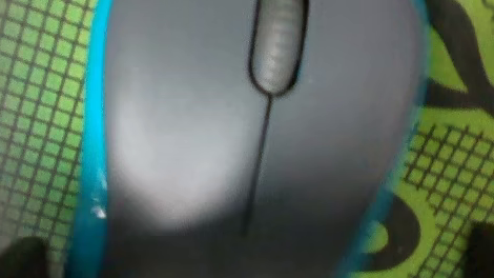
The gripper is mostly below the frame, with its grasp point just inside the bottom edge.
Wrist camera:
From the gripper's perspective, how far above or below its aim is the mouse at pixel x=259, y=55? Tell me briefly.
Around 5.0 cm up, I think.

